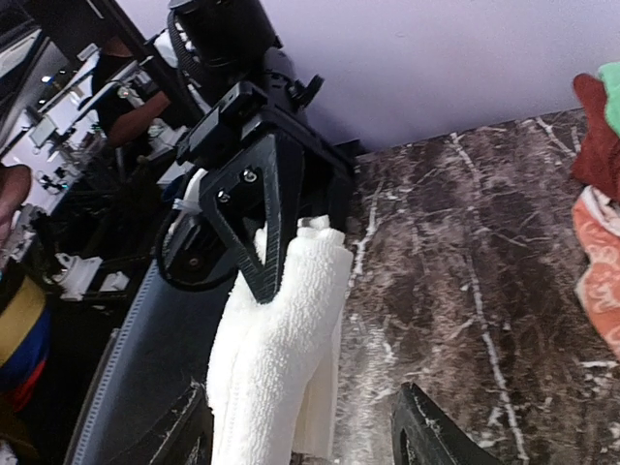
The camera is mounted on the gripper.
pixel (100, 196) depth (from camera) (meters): 2.38
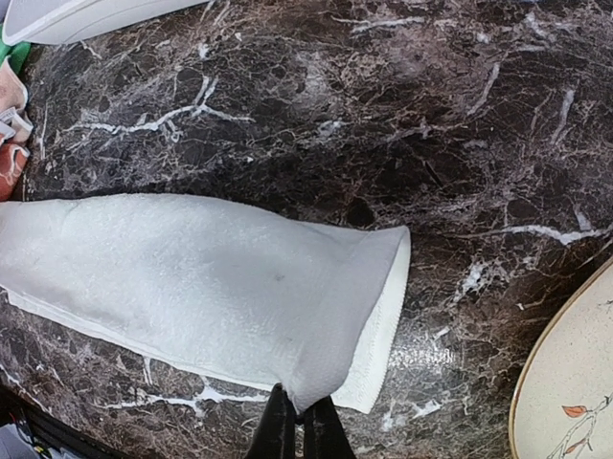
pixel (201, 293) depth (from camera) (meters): 0.20
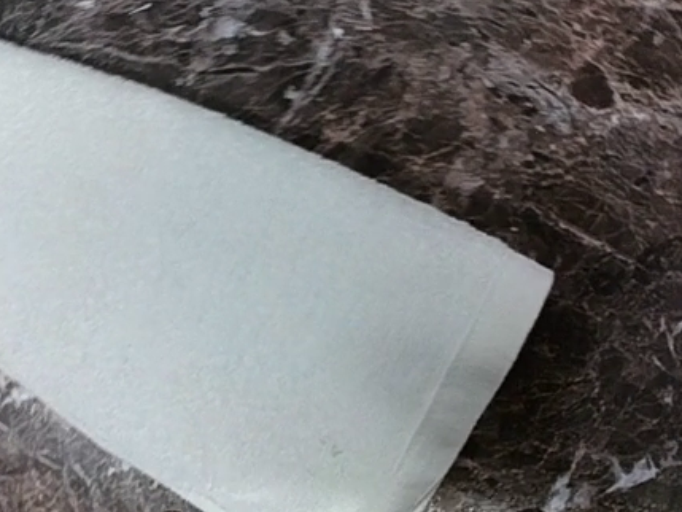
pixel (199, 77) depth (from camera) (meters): 0.19
